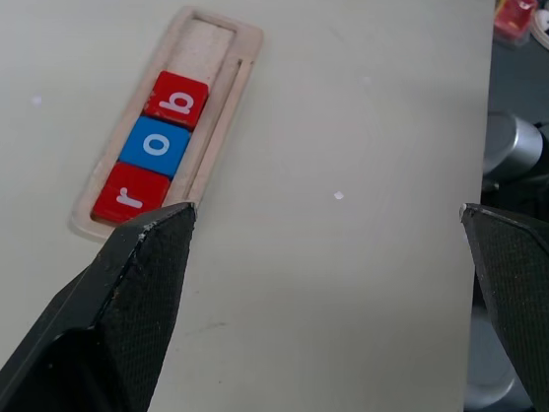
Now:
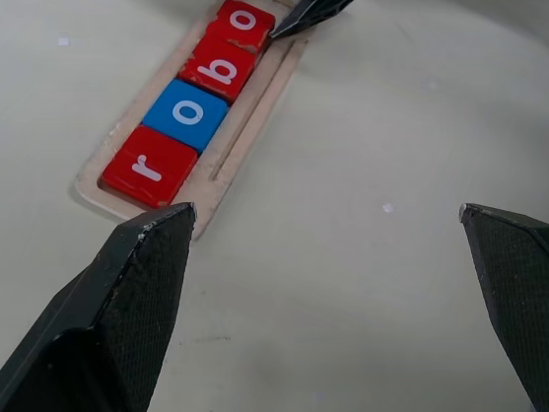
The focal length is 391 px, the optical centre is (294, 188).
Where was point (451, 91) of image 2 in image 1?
[384, 84]
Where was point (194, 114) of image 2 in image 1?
[162, 145]
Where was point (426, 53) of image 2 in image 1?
[359, 53]
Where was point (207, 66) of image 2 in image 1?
[167, 100]
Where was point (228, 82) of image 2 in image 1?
[187, 111]
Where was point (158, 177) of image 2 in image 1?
[139, 205]
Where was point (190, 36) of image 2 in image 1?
[149, 74]
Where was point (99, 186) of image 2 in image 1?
[92, 219]
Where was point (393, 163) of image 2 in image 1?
[338, 158]
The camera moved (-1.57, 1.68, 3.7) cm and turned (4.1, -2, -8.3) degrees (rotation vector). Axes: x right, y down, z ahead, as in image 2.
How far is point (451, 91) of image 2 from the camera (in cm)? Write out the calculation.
Same point in image 1: (384, 84)
Lens distortion: small
With the camera's turn undone = (384, 84) rotated by (-4.1, 2, 8.3) degrees = (409, 127)
Disparity in x = 409 - 451 = -42 px
Pixels from centre = 409 - 294 = 115 px
Depth = (focal length * move right - pixels from centre * move ahead) / disparity = (391 * (-1.57) - 115 * 3.7) / (-42) = (-613.87 - 425.5) / (-42) = -1039.37 / (-42) = 24.7 cm
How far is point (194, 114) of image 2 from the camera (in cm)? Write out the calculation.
Same point in image 1: (162, 145)
Lens distortion: small
With the camera's turn undone = (162, 145) rotated by (-4.1, 2, 8.3) degrees = (183, 156)
Disparity in y = 156 - 114 = 42 px
Pixels from centre = 156 - 188 = -32 px
Depth = (focal length * move down - pixels from centre * move ahead) / disparity = (391 * 1.68 - (-32) * 3.7) / 42 = (656.88 - (-118.4)) / 42 = 775.28 / 42 = 18.5 cm
